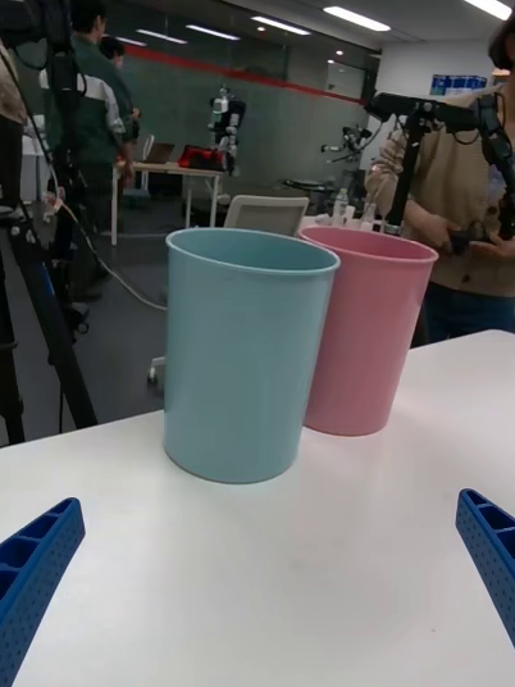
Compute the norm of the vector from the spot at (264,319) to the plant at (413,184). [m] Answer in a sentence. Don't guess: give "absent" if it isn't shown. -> absent
please estimate depth for the light blue bin at (244,350)
[m] Answer in a sentence. Don't guess: give "absent" if it isn't shown. -> Along the camera's viewing axis, the light blue bin at (244,350) is 0.409 m out.
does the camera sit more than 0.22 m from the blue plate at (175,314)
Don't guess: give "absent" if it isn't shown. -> absent
